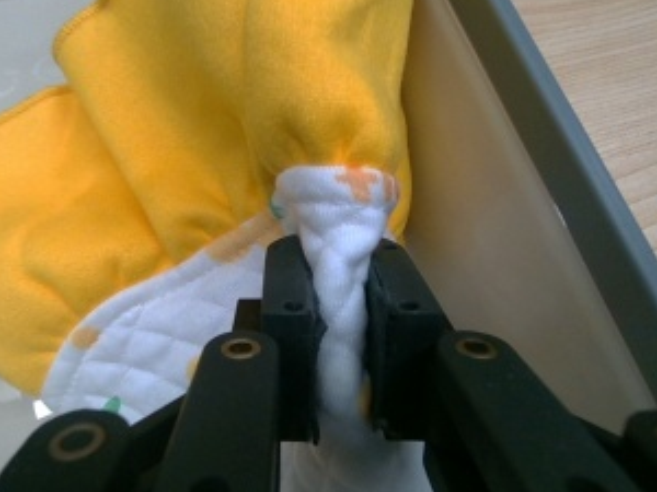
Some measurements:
Prompt: Please give distance of the spot at [340, 202] from the spot at [143, 71]. Give it in cm.
Response: 7.2 centimeters

Prompt: The spot at [294, 254] is how far from the camera? Give it in cm.
Response: 9.2 centimeters

Prompt: How far is the spot at [95, 99] to the spot at [294, 254]? Give it in cm.
Response: 7.5 centimeters

Prompt: When you look at this photo, can you tell me which of the two, the spot at [9, 191] or the spot at [340, 202], is positioned farther away from the camera that took it?
Response: The spot at [9, 191]

Prompt: What's the distance to the spot at [344, 410] from the camera position? Give it in cm.
Response: 8.3 centimeters

Prompt: Where along the depth axis is the spot at [336, 375], counting from the camera? Give it in cm.
Response: 8.4 centimeters

